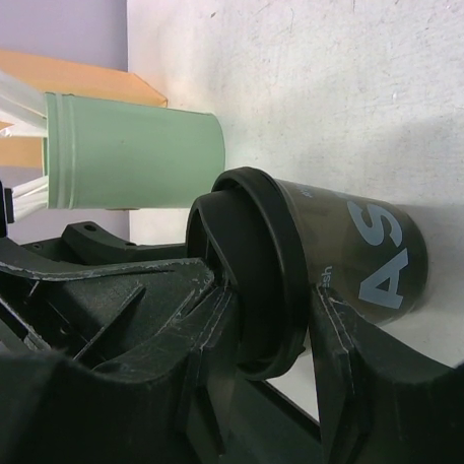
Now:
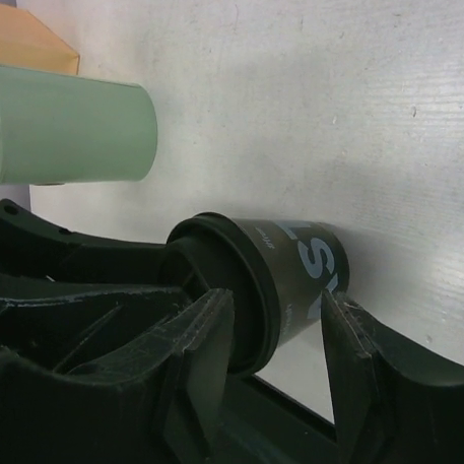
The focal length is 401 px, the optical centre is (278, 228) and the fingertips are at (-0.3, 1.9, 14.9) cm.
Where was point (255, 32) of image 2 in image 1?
[309, 29]
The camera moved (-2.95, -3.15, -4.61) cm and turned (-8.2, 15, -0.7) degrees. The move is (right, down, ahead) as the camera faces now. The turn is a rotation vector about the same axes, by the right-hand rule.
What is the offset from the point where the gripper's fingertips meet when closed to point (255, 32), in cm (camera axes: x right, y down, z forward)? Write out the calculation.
Match in image 1: (309, 29)
Lens distortion: small
Without the rotation = (309, 29) rotated by (8.2, -15, 0.7) degrees = (204, -53)
Shift in y = -53 - 32 = -85 px
Pixels from centre = -53 - 228 = -281 px
Depth = (focal length · move down - pixels from centre · move ahead) / shift = (401 · (-3.15) - (-281) · (-4.61)) / (-85) = (-1263.15 - 1295.41) / (-85) = -2558.56 / (-85) = 30.1 cm
Right of the camera = (x - centre x) · depth / focal length = (255 - 278) · 30.1 / 401 = -1.7 cm
Down from the camera = (y - centre y) · depth / focal length = (32 - 228) · 30.1 / 401 = -14.7 cm
From the fingertips = (right, down, depth) - fingertips = (-1.7, -14.7, 30.1) - (-0.3, 1.9, 14.9) = (-1.4, -16.6, 15.2) cm
Between the fingers? no
